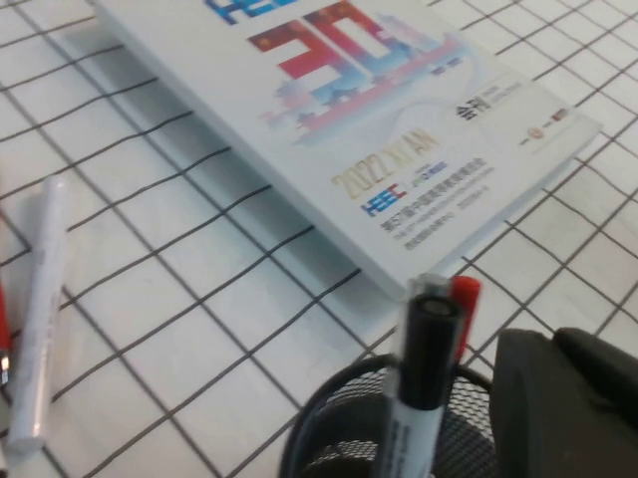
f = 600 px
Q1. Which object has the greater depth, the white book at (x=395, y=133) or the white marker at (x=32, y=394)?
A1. Seen from the camera, of the white book at (x=395, y=133) and the white marker at (x=32, y=394) the further one is the white book.

